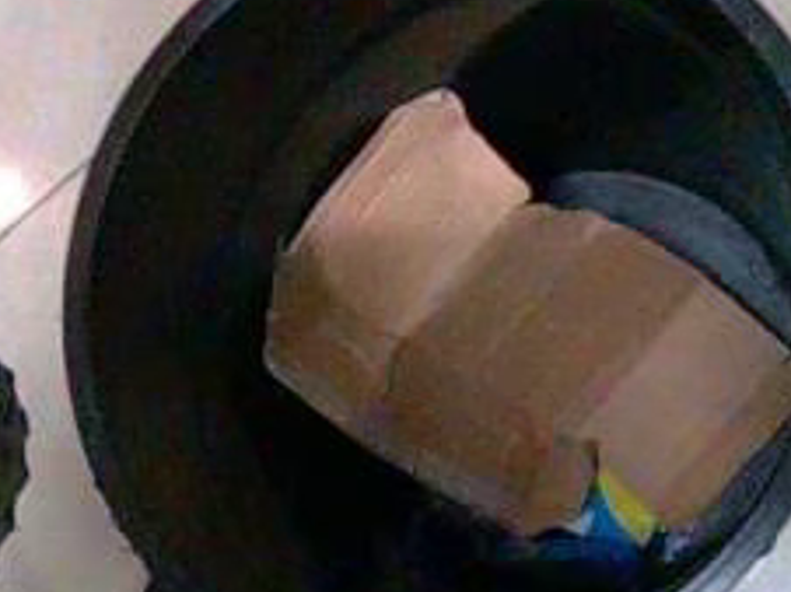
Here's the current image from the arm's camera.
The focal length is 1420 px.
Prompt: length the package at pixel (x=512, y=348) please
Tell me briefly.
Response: close to 8.0 inches

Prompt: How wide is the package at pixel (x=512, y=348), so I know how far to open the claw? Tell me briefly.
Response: Close to 5.2 inches.

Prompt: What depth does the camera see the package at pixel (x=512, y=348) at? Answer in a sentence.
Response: I'd estimate 23.5 inches.

